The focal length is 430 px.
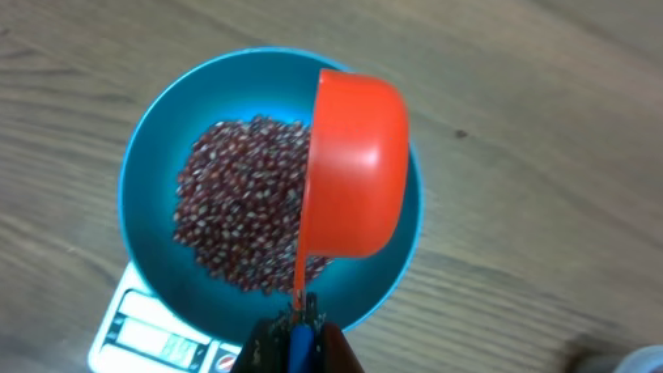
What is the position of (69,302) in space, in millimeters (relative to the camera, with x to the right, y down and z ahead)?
(-187, 83, 291)

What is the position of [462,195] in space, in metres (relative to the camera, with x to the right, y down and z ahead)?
(0.110, 0.008, 0.365)

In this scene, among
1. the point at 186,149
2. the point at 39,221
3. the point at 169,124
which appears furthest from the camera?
the point at 39,221

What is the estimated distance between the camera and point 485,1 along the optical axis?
0.401m

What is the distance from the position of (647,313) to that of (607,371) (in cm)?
10.4

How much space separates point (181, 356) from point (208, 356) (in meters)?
0.019

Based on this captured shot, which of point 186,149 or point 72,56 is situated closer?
point 186,149

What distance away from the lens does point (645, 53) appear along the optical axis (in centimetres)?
42.7

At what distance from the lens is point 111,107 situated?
0.318 metres

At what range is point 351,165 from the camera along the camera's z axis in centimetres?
12.3

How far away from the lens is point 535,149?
0.386m

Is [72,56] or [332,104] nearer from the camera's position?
[332,104]

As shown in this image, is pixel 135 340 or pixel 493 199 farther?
pixel 493 199

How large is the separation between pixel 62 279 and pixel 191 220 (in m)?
0.114

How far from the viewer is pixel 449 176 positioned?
365 mm

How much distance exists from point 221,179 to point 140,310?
0.106 meters

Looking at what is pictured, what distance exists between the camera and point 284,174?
0.944 ft

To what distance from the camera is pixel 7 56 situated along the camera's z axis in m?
0.308

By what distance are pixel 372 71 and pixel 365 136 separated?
0.843 ft

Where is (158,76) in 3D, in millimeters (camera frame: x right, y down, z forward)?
(-137, -87, 330)

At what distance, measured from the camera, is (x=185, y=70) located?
33.5 centimetres

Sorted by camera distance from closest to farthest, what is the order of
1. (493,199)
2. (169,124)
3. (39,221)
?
(169,124)
(39,221)
(493,199)

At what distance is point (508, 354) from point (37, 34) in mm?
452
